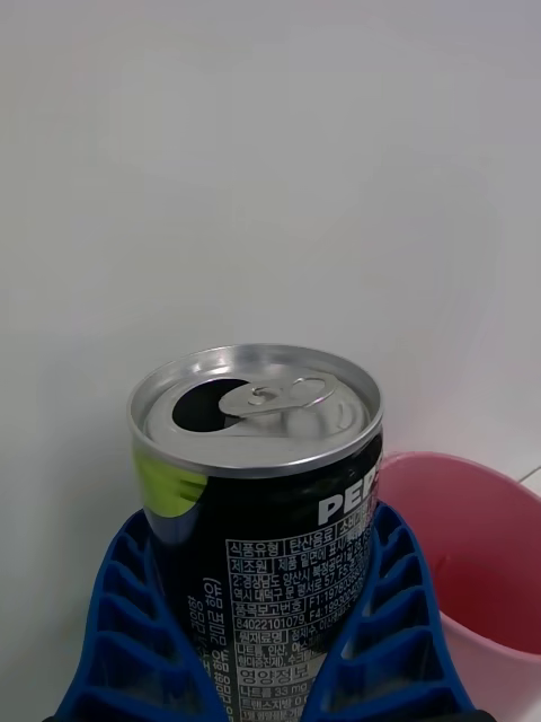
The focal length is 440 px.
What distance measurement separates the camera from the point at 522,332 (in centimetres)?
38.7

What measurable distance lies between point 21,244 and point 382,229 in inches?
6.19

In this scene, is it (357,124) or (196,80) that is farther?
(357,124)

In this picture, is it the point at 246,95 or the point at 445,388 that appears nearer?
the point at 246,95

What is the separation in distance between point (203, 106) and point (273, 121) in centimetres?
2.8

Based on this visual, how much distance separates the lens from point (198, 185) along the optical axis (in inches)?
5.90

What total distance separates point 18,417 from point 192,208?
3.71 inches

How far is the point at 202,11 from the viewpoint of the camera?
0.412 ft

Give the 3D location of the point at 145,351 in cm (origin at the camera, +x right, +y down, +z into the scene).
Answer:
(-4.7, -0.5, 16.9)

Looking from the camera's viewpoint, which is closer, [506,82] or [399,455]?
[506,82]

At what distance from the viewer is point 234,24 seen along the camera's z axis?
0.13m

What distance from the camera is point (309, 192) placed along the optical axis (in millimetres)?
178

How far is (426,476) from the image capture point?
14.31 inches

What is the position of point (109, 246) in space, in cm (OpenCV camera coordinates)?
(-5.1, -3.8, 14.3)

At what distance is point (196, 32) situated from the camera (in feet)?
0.42

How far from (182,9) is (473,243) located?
211 millimetres

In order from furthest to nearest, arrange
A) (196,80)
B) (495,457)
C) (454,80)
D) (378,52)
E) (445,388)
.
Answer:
(495,457), (445,388), (454,80), (378,52), (196,80)

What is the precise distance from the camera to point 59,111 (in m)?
0.12

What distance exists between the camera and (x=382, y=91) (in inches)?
6.90

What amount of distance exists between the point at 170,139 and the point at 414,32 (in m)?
0.11

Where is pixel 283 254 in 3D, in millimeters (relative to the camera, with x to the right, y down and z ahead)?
(6, -46, 186)

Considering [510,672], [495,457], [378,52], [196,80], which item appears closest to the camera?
[196,80]
